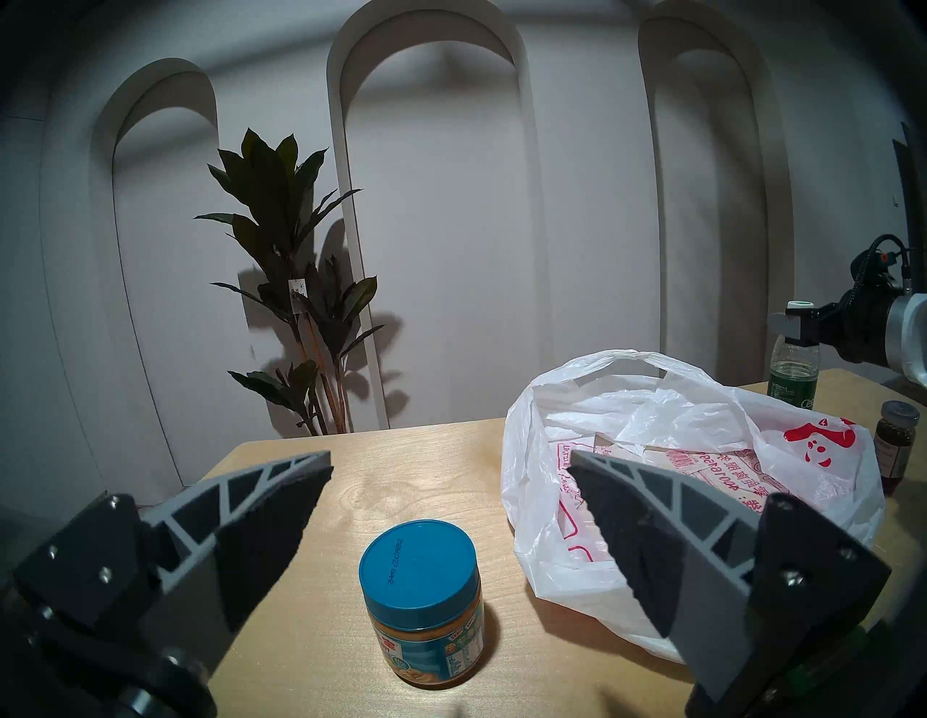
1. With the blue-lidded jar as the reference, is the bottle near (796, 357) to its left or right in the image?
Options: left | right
right
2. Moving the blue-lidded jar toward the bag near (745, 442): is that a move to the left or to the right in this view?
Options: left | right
right
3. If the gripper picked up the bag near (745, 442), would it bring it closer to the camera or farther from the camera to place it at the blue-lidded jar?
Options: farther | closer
closer
